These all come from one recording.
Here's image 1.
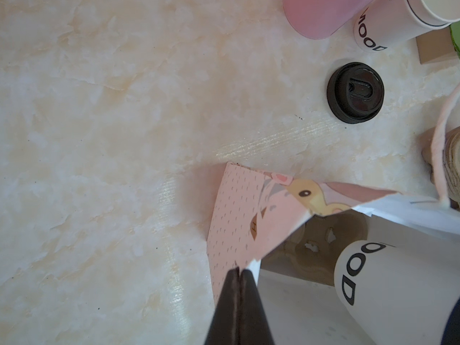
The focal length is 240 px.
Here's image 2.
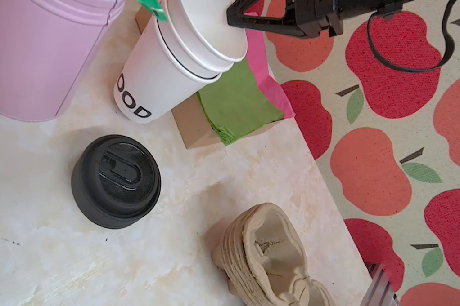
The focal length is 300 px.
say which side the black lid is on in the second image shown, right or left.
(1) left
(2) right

1

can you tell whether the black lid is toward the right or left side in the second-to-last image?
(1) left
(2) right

2

